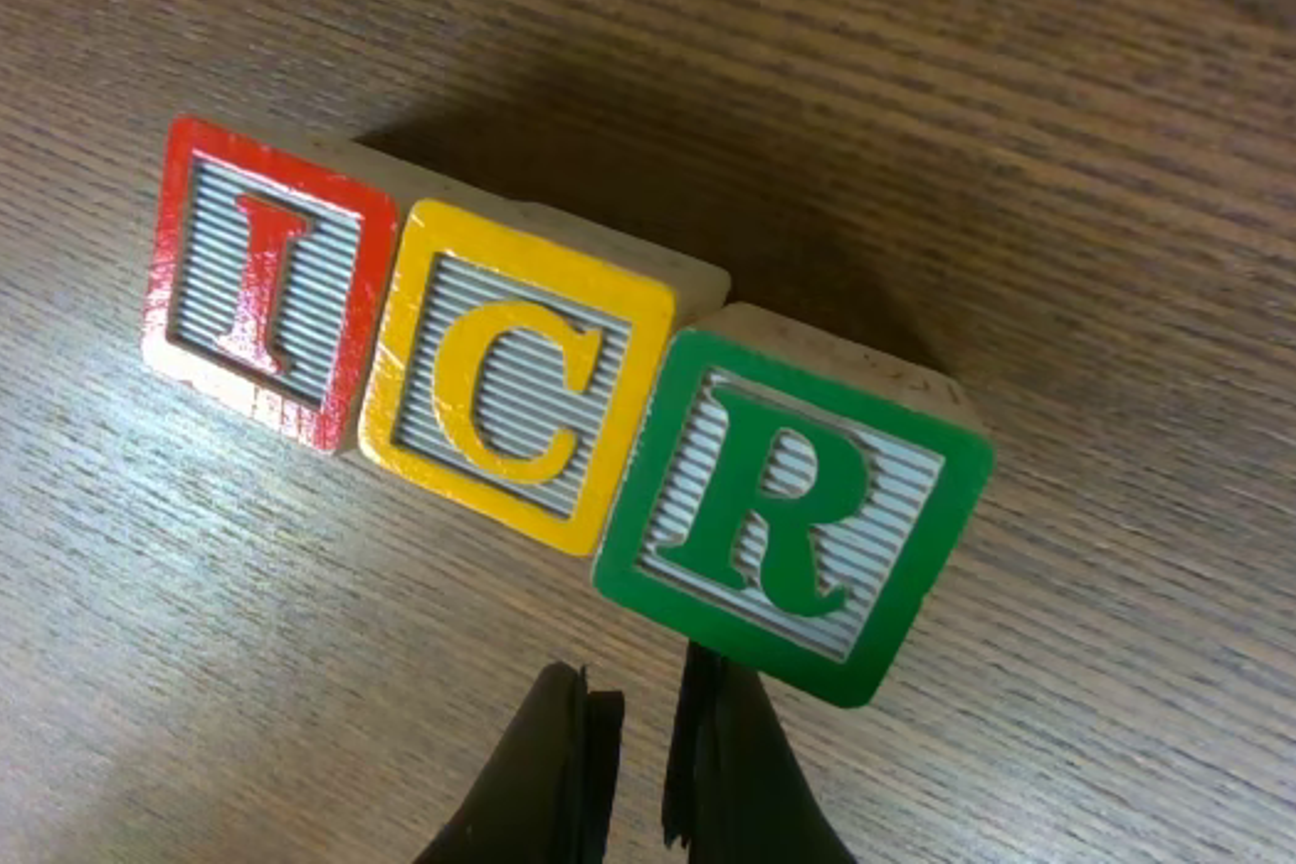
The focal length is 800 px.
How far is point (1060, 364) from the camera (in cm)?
9.1
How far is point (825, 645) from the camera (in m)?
0.08
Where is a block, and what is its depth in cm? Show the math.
Location: (813, 452)
Edges: (642, 430), (942, 563)
Apparent span = sqrt((942 - 642)^2 + (563 - 430)^2) = 328 px
Actual span ≈ 3.0 cm
Distance from the camera = focal length * actual span / apparent span = 800 * 3.0 / 328 = 7.3 cm
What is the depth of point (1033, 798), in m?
0.10
